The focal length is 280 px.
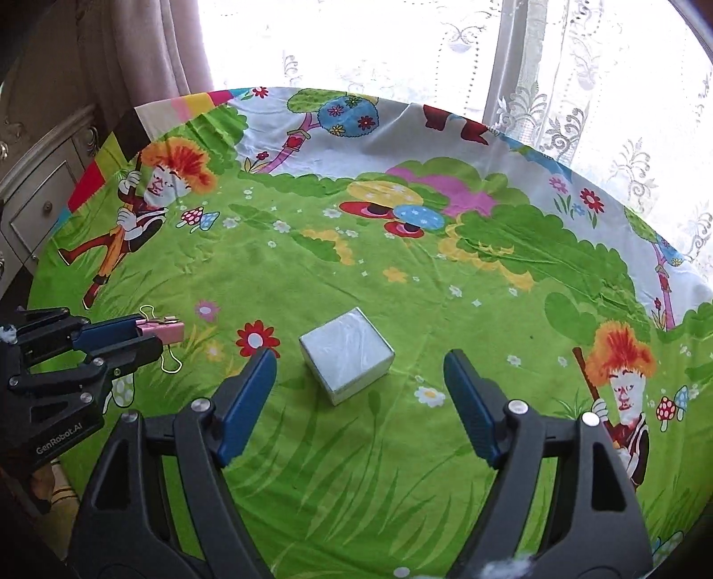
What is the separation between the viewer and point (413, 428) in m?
0.15

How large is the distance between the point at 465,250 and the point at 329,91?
367 mm

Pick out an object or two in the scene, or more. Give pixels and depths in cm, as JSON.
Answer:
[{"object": "small white box", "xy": [346, 359], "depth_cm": 14.9}]

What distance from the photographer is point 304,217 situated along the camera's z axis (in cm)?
28.0

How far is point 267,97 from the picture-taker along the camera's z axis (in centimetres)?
40.8

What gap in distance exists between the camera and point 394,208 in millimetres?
294

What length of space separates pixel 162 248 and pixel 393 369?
0.27 m

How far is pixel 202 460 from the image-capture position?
0.05 m

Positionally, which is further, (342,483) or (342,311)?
(342,311)

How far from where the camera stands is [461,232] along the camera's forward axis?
270 mm

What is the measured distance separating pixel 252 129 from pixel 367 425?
1.447 ft

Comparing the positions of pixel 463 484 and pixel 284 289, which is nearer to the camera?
pixel 463 484

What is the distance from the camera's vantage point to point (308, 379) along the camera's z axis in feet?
0.57

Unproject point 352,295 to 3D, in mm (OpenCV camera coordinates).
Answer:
(-7, 15, 219)

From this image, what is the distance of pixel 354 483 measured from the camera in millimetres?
129

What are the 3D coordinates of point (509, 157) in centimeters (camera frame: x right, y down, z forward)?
(20.4, -16.3, 31.1)

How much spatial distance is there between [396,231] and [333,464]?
214mm

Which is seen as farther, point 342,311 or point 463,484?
point 342,311
